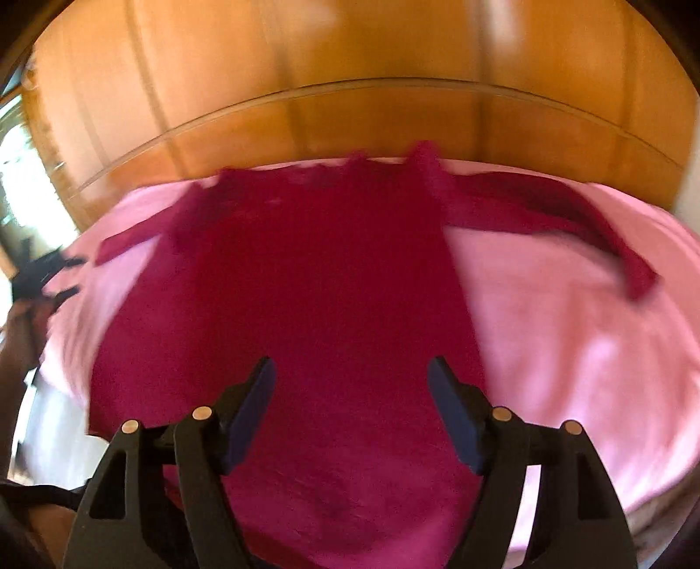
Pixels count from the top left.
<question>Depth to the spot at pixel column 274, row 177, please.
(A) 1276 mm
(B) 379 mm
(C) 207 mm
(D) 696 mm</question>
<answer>B</answer>
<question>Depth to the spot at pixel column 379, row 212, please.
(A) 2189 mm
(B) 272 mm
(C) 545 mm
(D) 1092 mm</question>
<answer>B</answer>
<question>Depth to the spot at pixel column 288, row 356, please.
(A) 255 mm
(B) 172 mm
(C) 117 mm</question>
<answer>B</answer>
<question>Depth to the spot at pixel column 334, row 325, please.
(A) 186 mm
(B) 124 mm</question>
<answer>A</answer>
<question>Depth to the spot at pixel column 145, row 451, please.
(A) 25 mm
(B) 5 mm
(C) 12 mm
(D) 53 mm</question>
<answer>D</answer>
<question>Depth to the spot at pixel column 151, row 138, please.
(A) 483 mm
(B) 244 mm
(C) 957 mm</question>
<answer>A</answer>
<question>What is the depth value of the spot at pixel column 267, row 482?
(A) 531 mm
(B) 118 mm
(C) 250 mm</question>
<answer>B</answer>
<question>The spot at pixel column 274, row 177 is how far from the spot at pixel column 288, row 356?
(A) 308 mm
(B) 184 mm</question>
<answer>A</answer>
